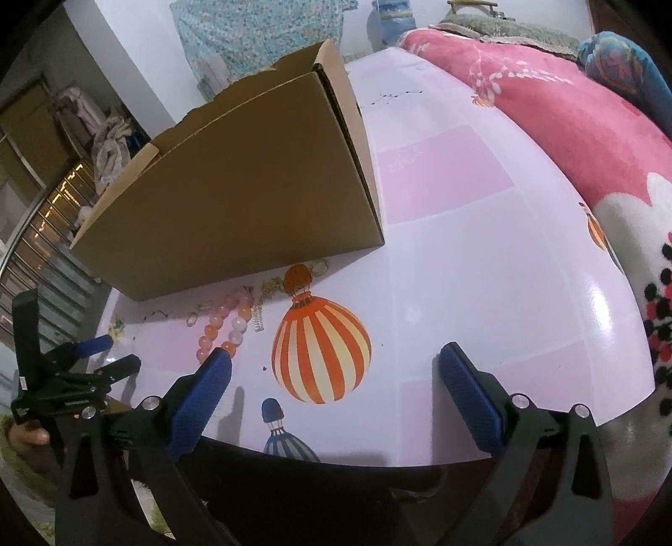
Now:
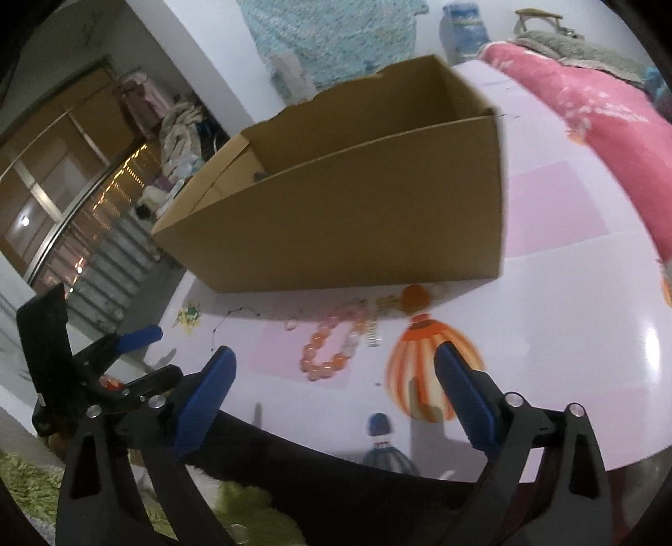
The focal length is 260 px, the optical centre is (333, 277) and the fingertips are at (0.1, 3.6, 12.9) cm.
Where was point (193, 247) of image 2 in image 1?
[105, 256]
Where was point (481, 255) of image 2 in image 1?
[356, 221]
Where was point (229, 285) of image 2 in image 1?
[143, 292]
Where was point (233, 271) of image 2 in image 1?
[143, 276]
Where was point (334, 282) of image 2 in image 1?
[222, 273]
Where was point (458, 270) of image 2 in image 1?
[339, 242]
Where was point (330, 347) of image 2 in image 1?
[221, 337]
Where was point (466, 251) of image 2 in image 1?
[340, 219]
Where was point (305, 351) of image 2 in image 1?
[200, 344]
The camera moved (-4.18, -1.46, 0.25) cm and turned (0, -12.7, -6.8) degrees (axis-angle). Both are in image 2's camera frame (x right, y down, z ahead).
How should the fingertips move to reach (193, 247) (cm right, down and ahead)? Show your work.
Same point in image 1: (105, 256)
Lens distortion: too large to triangulate
Depth by eye ≈ 20.5 cm
Right of the camera ≈ -12.4 cm
Down from the camera ≈ -2.7 cm
From the fingertips = (right, down, depth) - fingertips = (-12.4, -2.7, 20.5) - (0.1, 3.6, 12.9) = (-12.5, -6.3, 7.6) cm
Between the fingers? no
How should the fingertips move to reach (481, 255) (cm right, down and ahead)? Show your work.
Same point in image 1: (356, 221)
Lens distortion: too large to triangulate
Depth by eye ≈ 13.5 cm
Right of the camera ≈ 8.8 cm
Down from the camera ≈ -1.3 cm
From the fingertips = (right, down, depth) - fingertips = (8.8, -1.3, 13.5) - (0.1, 3.6, 12.9) = (8.7, -4.9, 0.6) cm
Between the fingers? no
